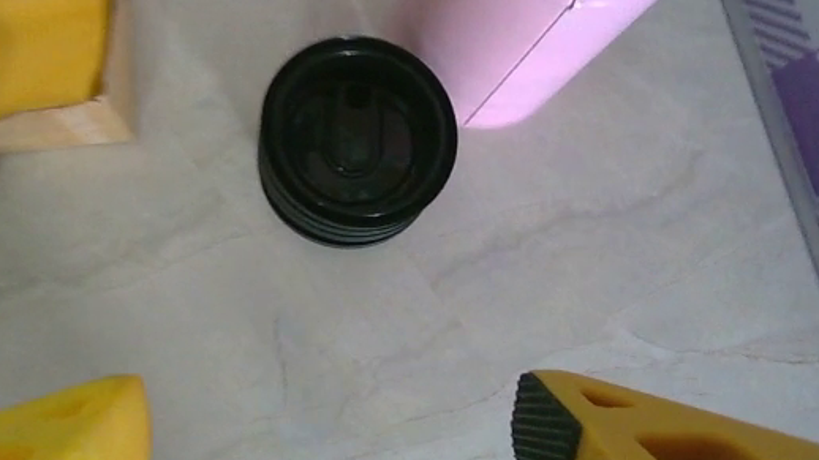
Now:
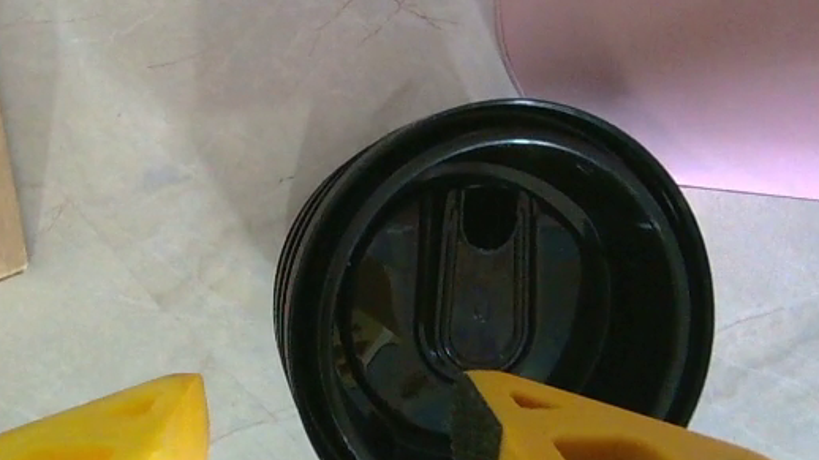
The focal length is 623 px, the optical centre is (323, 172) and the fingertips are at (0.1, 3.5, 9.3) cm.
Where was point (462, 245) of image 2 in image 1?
[347, 109]
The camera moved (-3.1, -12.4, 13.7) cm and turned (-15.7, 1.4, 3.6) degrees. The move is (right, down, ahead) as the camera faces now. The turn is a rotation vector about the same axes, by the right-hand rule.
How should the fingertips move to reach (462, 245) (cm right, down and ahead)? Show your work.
Same point in image 1: (347, 109)
Lens distortion: small
With the camera's turn undone = (347, 109) rotated by (15.7, -1.4, -3.6) degrees = (323, -74)
Disparity in y = -74 − 245 = -319 px
Pixels from centre = -74 − 172 = -246 px
Depth = (focal length × move down − pixels from centre × move ahead) / disparity = (623 × (-12.4) − (-246) × 13.7) / (-319) = (-7725.2 − (-3370.2)) / (-319) = -4355 / (-319) = 13.7 cm
Right of the camera = (x − centre x) × depth / focal length = (462 − 323) × 13.7 / 623 = 3.1 cm
Down from the camera = (y − centre y) × depth / focal length = (245 − 172) × 13.7 / 623 = 1.6 cm
Offset = (right, down, depth) − fingertips = (3.1, 1.6, 13.7) − (0.1, 3.5, 9.3) = (3.0, -1.9, 4.4) cm
Between the fingers? no
